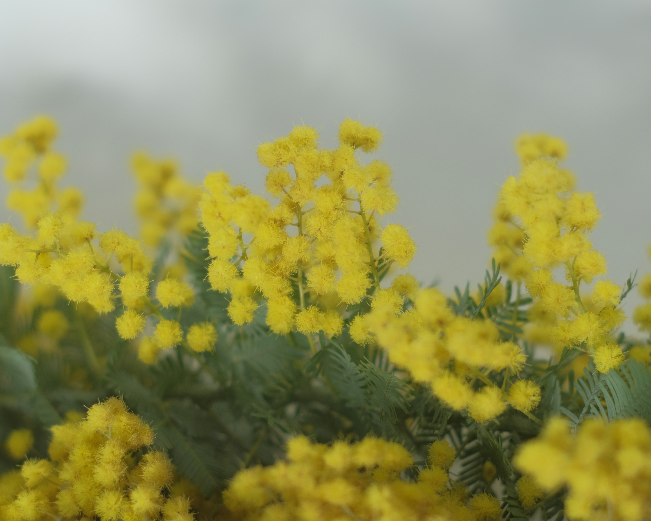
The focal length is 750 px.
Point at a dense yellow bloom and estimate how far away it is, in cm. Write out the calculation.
Position in the image: (318, 237)
Edges: (230, 317), (381, 135)
Span in pixels = sqrt((381 - 230)^2 + (317 - 135)^2) = 236 px
Actual span ≈ 4.7 cm
Distance = focal length * actual span / span in pixels = 750 * 4.7 / 236 = 14.9 cm
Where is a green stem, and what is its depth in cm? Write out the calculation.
Position in the image: (300, 282)
Edges: (299, 206), (313, 354)
Span in pixels = sqrt((313 - 299)^2 + (354 - 206)^2) = 149 px
Actual span ≈ 3.1 cm
Distance = focal length * actual span / span in pixels = 750 * 3.1 / 149 = 15.6 cm
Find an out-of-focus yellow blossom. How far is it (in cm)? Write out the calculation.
Position in the image: (555, 243)
Edges: (522, 136), (600, 368)
Span in pixels = sqrt((600 - 522)^2 + (368 - 136)^2) = 245 px
Actual span ≈ 4.8 cm
Distance = focal length * actual span / span in pixels = 750 * 4.8 / 245 = 14.7 cm
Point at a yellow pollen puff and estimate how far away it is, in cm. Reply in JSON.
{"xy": [398, 244], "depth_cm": 14.6}
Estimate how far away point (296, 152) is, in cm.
14.6
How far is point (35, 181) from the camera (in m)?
0.20
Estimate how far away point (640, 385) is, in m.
0.14
